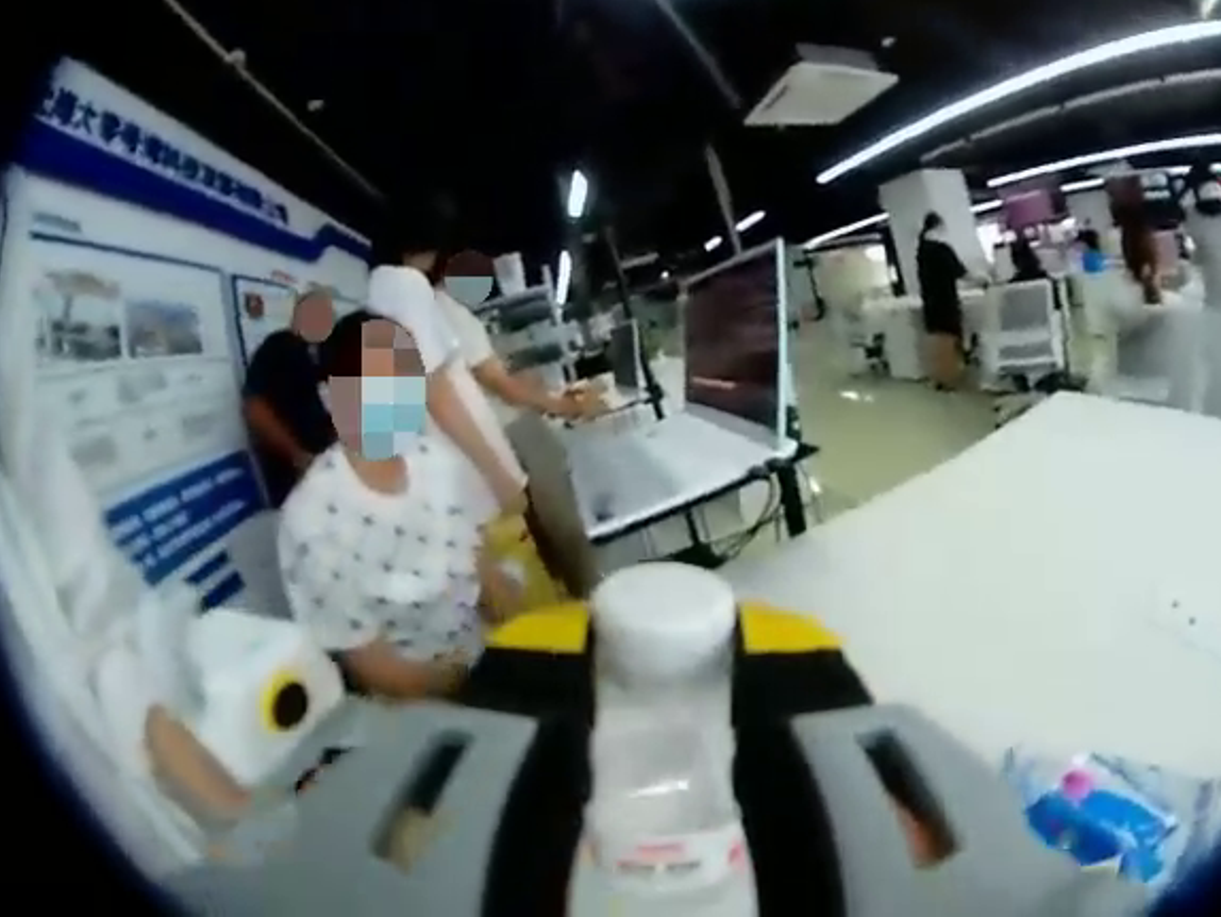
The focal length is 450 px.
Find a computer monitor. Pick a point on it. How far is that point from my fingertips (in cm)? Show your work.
Where the fingertips would meet: pixel (695, 593), depth ~ 12.8 cm
Computer monitor: pixel (734, 301), depth ~ 58.6 cm
Forward = object depth - fingertip depth = 58.6 - 12.8 = 45.8 cm
Right of the fingertips ~ 9.2 cm
Down from the fingertips ~ -20.6 cm
Distance = sqrt(forward**2 + right**2 + down**2) = sqrt(45.8**2 + 9.2**2 + (-20.6)**2) = 51.1 cm
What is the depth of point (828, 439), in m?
3.048
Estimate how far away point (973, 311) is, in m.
2.650
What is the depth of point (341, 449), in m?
0.570
